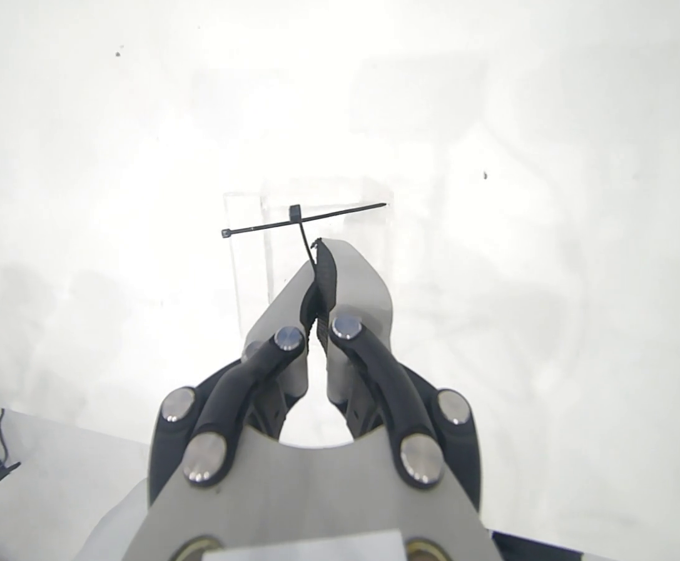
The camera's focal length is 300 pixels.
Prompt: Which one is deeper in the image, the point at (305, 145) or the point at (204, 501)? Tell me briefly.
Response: The point at (305, 145) is the farther one.

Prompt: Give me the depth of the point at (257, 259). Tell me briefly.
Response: It's about 205 mm away.

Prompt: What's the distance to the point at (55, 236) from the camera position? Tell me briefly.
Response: The depth is 228 mm.

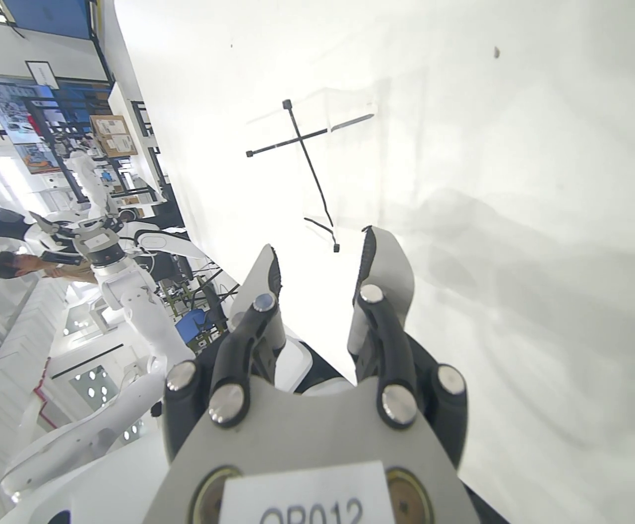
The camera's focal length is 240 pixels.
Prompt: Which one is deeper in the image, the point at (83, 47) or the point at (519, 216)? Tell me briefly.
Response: The point at (83, 47) is the farther one.

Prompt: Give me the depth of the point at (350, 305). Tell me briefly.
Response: It's about 221 mm away.

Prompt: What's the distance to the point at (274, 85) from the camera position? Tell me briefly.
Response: The depth is 199 mm.

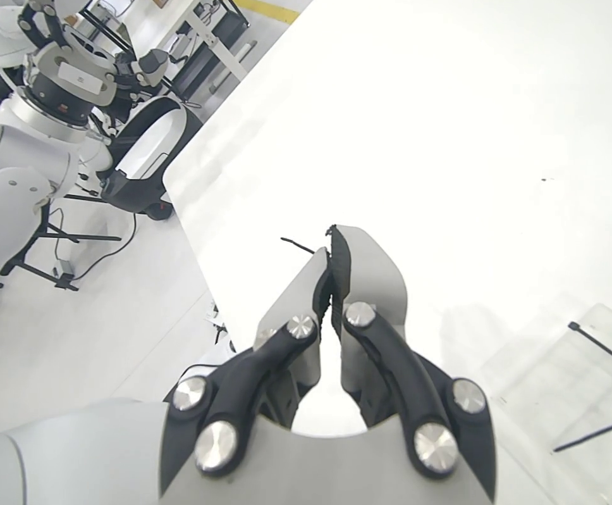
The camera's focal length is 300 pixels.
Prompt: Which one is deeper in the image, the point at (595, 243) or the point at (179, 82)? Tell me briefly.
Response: The point at (179, 82) is the farther one.

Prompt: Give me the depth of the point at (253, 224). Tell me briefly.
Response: It's about 425 mm away.

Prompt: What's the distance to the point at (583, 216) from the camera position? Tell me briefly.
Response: The depth is 206 mm.

